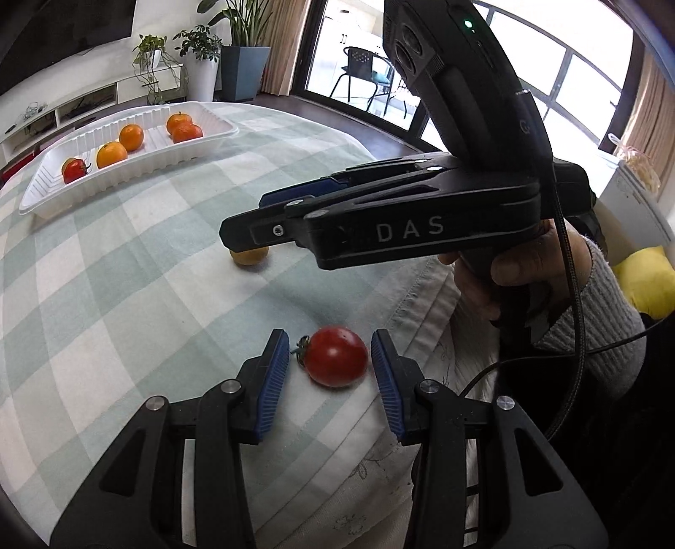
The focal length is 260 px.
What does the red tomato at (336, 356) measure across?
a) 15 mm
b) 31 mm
b
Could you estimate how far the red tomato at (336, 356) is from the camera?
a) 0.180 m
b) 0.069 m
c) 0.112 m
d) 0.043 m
c
